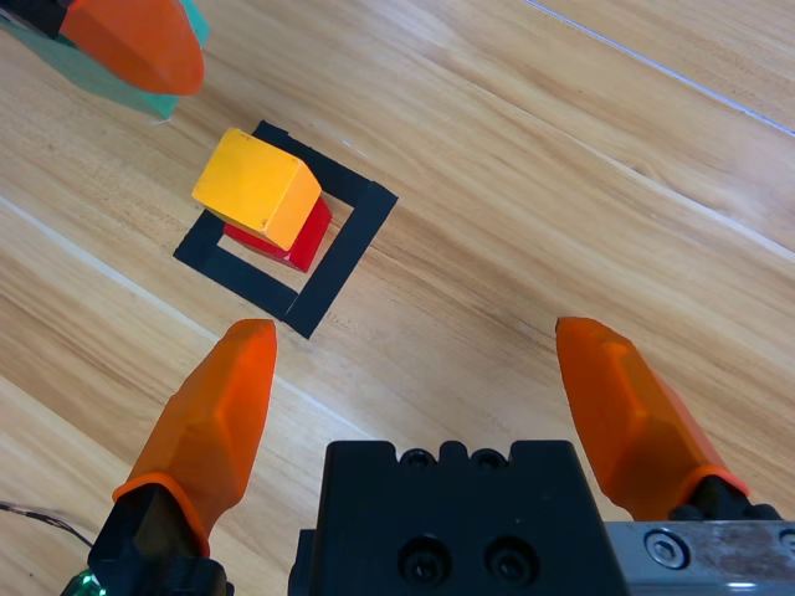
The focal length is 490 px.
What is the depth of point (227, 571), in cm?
27.5
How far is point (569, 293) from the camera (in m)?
0.286
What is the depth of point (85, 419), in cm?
29.2
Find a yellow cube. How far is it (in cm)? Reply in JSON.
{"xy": [257, 186], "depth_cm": 22.0}
